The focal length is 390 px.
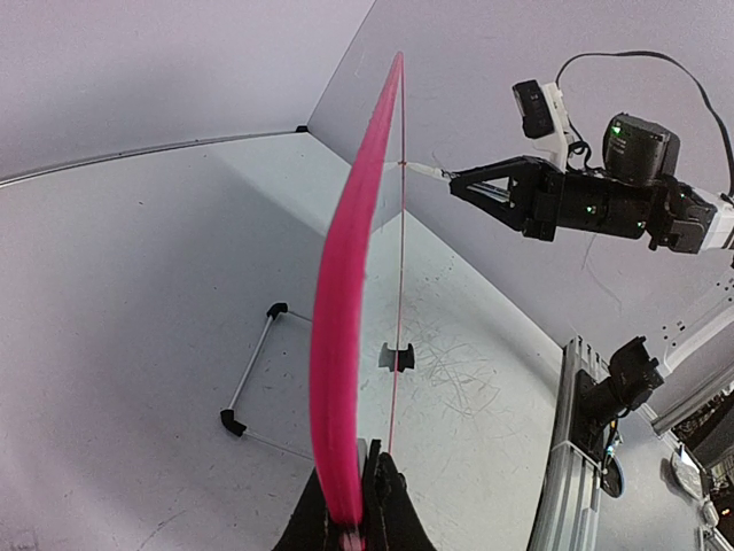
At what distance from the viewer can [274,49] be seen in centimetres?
59.9

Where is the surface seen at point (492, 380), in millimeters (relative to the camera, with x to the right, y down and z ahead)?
(190, 157, 512)

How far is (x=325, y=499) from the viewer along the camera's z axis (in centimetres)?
6.7

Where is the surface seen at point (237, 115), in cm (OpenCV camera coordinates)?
(-21.8, -28.0, 65.5)

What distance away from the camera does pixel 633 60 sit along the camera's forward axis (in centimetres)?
48.6

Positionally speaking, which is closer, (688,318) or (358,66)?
(688,318)

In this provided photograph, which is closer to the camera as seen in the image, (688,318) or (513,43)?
(688,318)

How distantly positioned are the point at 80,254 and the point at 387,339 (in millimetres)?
364

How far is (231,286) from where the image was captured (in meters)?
0.41

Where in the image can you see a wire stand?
(251, 364)

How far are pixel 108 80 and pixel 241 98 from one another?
0.27 m

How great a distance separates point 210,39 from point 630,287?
838mm

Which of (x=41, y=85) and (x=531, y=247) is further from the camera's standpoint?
(x=531, y=247)

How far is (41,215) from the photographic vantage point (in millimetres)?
333

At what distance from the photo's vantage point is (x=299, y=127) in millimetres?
840

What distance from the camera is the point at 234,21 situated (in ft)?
1.60

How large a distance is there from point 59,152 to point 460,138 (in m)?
0.67

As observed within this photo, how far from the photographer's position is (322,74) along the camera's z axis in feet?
2.48
